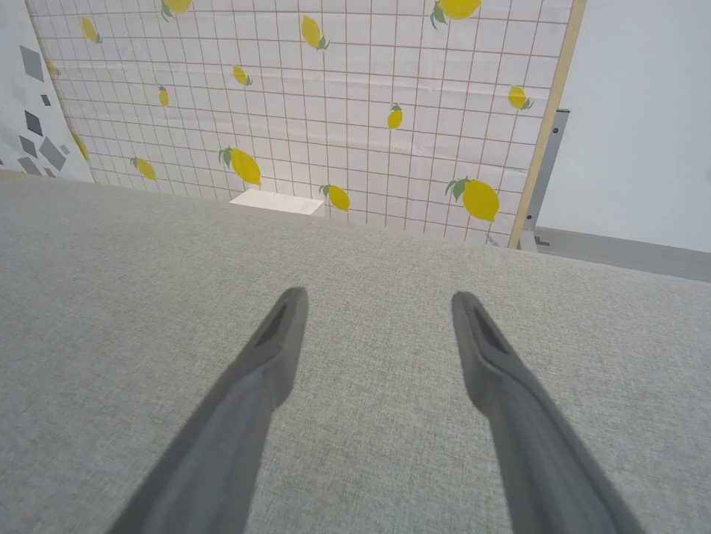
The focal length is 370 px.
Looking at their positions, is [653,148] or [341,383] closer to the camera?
[341,383]

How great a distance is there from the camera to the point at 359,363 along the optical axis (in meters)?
0.21

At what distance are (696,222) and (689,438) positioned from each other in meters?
0.93

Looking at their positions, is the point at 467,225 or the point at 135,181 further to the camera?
the point at 135,181

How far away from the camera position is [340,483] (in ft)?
0.50

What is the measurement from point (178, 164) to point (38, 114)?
0.50m

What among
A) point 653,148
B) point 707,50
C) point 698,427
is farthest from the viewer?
point 653,148

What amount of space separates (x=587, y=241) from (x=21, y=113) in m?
1.69

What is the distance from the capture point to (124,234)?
329mm

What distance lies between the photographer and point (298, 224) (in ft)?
1.18

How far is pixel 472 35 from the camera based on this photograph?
0.64 meters

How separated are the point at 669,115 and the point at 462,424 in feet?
2.96

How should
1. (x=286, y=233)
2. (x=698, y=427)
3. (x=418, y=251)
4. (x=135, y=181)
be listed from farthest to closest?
(x=135, y=181) → (x=286, y=233) → (x=418, y=251) → (x=698, y=427)

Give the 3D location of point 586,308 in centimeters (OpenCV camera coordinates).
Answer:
(16.2, 2.9, 25.2)

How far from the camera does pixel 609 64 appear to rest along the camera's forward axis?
2.341ft

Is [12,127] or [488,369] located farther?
[12,127]

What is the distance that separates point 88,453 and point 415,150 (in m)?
0.75

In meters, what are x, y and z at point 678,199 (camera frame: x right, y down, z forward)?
(0.741, -0.156, 0.801)

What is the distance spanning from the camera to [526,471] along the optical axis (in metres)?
0.06

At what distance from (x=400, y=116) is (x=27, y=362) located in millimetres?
716

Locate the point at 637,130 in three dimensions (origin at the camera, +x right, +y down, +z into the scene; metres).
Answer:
(0.608, -0.294, 0.757)

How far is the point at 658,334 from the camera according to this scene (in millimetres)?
229

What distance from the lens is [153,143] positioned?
1.01m
